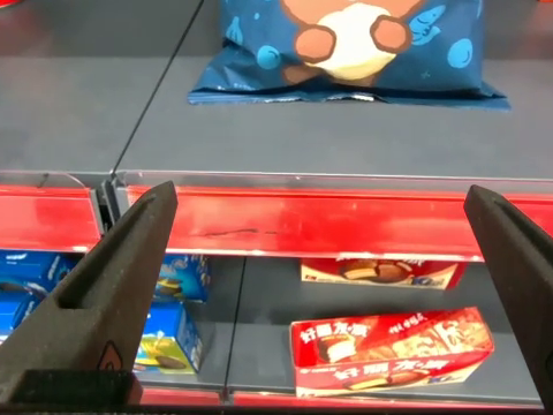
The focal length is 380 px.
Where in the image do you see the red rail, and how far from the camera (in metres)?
[310,219], 0.212 metres

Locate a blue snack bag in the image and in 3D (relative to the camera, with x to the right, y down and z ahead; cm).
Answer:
(350, 46), at (4.4, -9.4, 21.7)

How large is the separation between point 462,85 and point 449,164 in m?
0.058

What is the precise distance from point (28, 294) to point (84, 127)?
0.348 metres

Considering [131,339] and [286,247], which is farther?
[286,247]

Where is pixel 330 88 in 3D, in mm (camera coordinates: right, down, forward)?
(37, -82, 257)

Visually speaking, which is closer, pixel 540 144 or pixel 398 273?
pixel 540 144

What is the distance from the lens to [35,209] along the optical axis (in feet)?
0.745

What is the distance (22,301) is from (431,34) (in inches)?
21.09

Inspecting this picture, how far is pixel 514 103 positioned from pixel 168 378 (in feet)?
1.731

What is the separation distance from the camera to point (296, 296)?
0.601m

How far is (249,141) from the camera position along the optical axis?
0.232 meters

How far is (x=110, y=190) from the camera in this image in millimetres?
225

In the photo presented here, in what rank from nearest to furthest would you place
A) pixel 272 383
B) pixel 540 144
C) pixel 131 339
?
pixel 131 339 → pixel 540 144 → pixel 272 383

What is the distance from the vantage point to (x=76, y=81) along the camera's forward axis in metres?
0.286

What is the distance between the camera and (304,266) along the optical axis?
1.958ft

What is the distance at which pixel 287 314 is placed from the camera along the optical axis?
58.5 centimetres

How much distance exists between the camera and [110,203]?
225 mm

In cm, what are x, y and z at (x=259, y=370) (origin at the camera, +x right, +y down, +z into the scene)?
(-2.3, 23.2, 53.6)
